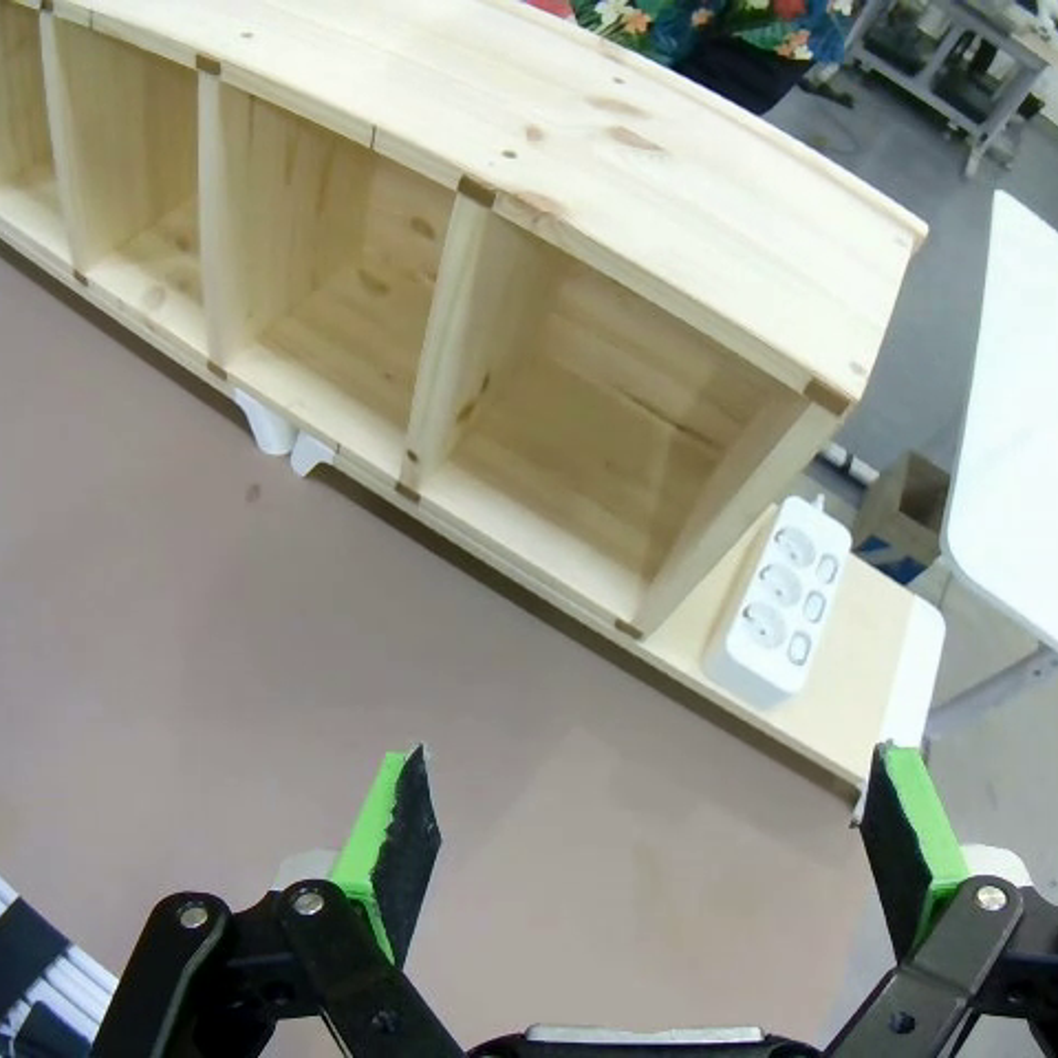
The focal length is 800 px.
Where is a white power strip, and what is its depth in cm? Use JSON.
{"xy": [768, 638], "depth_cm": 57.9}
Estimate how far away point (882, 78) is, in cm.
418.8
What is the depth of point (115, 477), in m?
0.549
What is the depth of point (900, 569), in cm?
210.9
